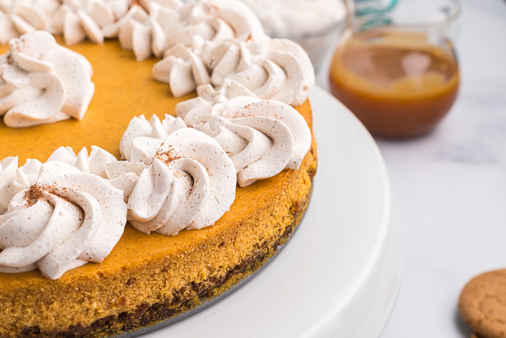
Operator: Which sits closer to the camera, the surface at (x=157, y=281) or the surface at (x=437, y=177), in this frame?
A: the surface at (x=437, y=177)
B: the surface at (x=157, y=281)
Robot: B
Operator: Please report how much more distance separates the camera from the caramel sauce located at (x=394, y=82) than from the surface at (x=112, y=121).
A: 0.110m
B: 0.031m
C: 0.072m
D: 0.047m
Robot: A
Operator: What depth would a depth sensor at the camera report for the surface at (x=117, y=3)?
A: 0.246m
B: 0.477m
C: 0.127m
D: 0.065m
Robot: B
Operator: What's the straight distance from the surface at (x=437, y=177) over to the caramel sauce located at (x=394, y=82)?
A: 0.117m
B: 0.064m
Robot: B
